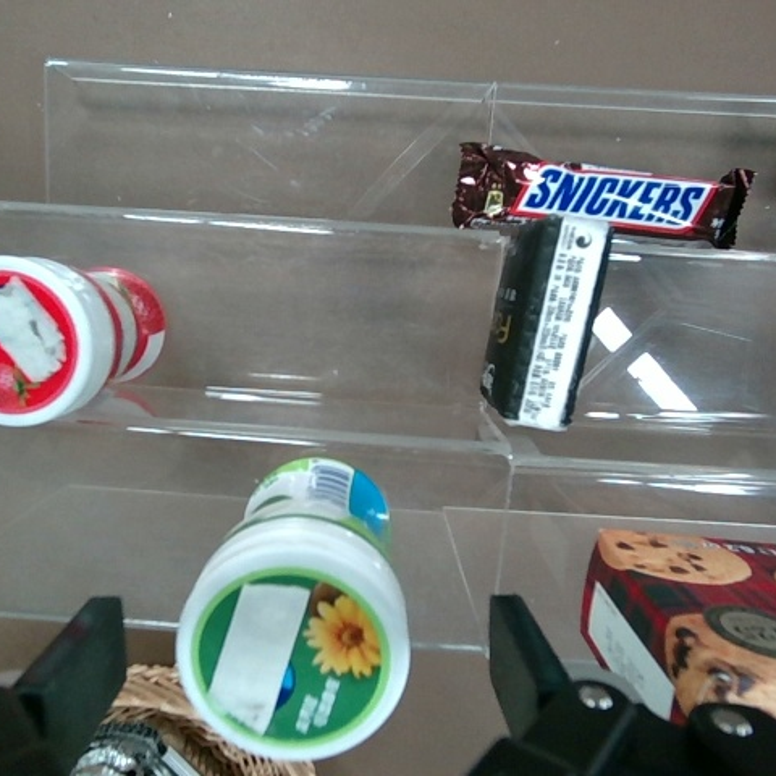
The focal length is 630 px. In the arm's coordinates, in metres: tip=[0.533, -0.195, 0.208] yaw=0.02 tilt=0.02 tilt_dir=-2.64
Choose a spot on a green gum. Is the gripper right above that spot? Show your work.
Green gum: at (295, 650)
Going straight down, the gripper lands at: (309, 602)
Offset right in the image ≈ -0.002 m
Offset up in the image ≈ -0.004 m
Image right, in the arm's axes = (cos(yaw), sin(yaw)) = (cos(0.02), sin(0.02)) = (1.000, 0.020)
Image up, in the arm's axes = (-sin(yaw), cos(yaw)) = (-0.020, 1.000)
Move = offset right × image right + offset up × image up = -0.002 × (1.000, 0.020) + (-0.004) × (-0.020, 1.000) = (-0.002, -0.004) m
Target = tip + move = (0.533, -0.195) + (-0.002, -0.004) = (0.531, -0.199) m
Distance to move = √((-0.002)² + (-0.004)²) = 0.004 m
Lined up (within 0.02 m)? 0.004 < 0.02, so yes
